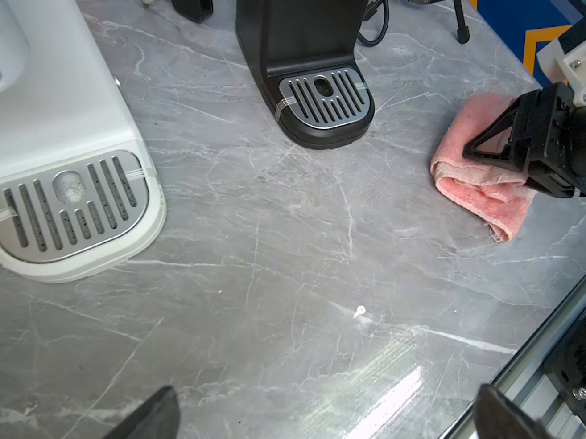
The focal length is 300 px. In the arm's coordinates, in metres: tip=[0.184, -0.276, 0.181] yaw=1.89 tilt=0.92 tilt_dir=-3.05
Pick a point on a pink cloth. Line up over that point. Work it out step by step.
Pink cloth: at (493, 196)
Going straight down, the gripper lands at: (269, 384)
Error right in the picture ≈ 0.231 m
Error up in the picture ≈ 0.180 m
Picture right, in the arm's axes = (cos(yaw), sin(yaw)) = (cos(1.89), sin(1.89)) = (-0.314, 0.949)
Picture up, in the arm's axes = (-sin(yaw), cos(yaw)) = (-0.949, -0.314)
Move = error right * picture right + error up * picture up = 0.231 * (-0.314, 0.949) + 0.180 * (-0.949, -0.314) = (-0.243, 0.163) m
Target = tip + move = (0.184, -0.276) + (-0.243, 0.163) = (-0.059, -0.113) m
Distance to move = sqrt((-0.243)^2 + 0.163^2) = 0.293 m
Already lined up (within 0.02 m)? 0.293 >= 0.02, so no
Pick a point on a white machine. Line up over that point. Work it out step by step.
White machine: at (49, 132)
Going straight down, the gripper lands at: (269, 384)
Error right in the picture ≈ -0.176 m
Error up in the picture ≈ 0.158 m
Picture right, in the arm's axes = (cos(yaw), sin(yaw)) = (cos(1.89), sin(1.89)) = (-0.314, 0.949)
Picture up, in the arm's axes = (-sin(yaw), cos(yaw)) = (-0.949, -0.314)
Move = error right * picture right + error up * picture up = -0.176 * (-0.314, 0.949) + 0.158 * (-0.949, -0.314) = (-0.095, -0.217) m
Target = tip + move = (0.184, -0.276) + (-0.095, -0.217) = (0.089, -0.493) m
Distance to move = sqrt((-0.095)^2 + (-0.217)^2) = 0.237 m
Already lined up (within 0.02 m)? 0.237 >= 0.02, so no
